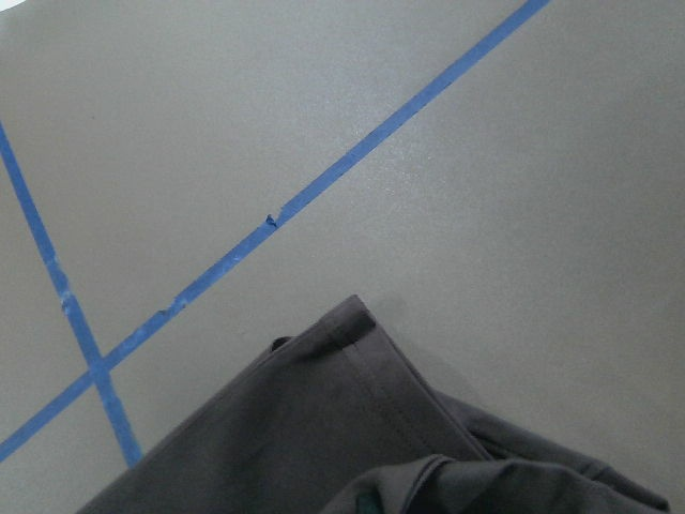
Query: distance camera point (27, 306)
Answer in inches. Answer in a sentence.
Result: I'd estimate 12.5 inches.
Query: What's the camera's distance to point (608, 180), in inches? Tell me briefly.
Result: Looks like 9.1 inches.
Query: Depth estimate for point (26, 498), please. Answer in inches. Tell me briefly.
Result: Approximately 10.3 inches.
